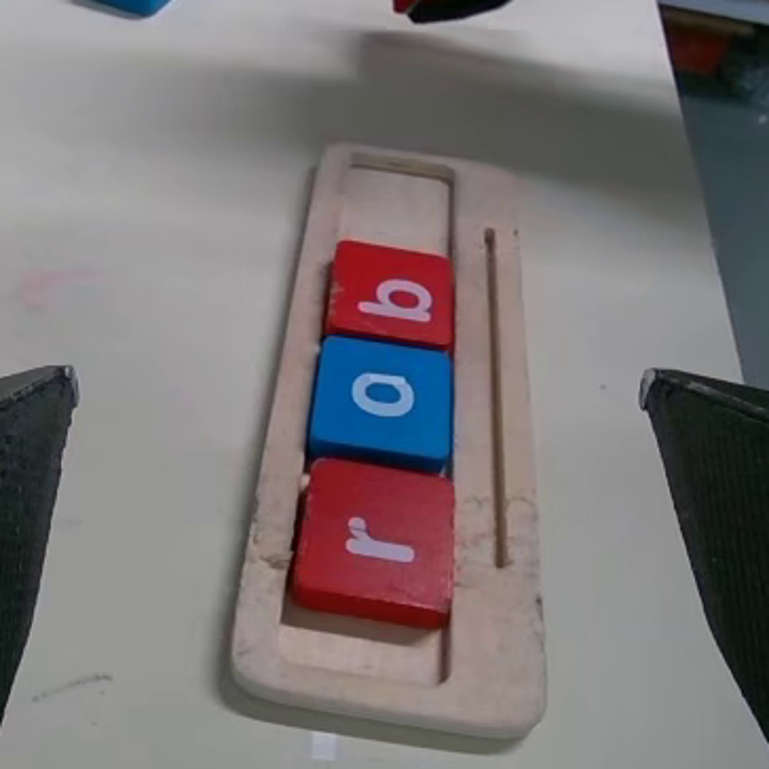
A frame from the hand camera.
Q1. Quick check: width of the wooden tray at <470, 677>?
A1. 2.4 inches.

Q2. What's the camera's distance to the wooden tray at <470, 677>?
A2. 6.3 inches.

